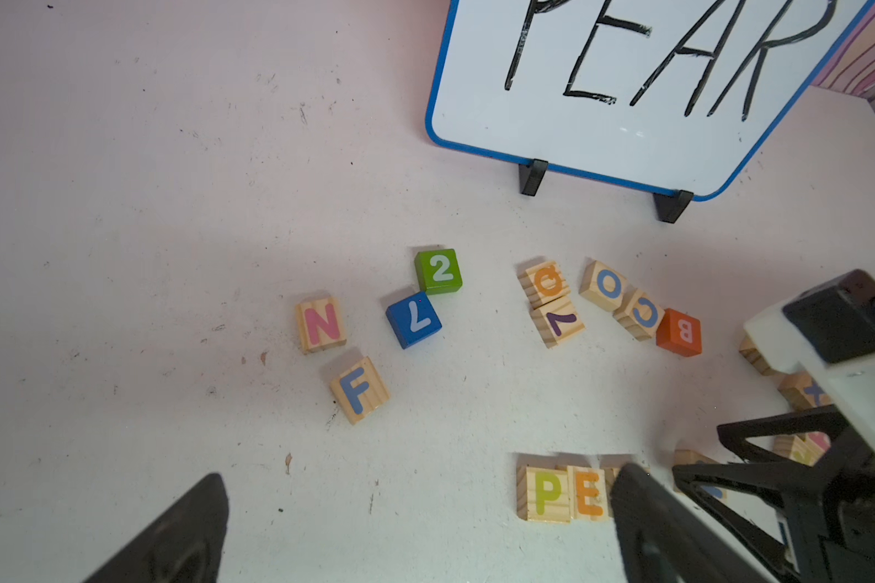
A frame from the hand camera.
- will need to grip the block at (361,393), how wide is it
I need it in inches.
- 1.2 inches.
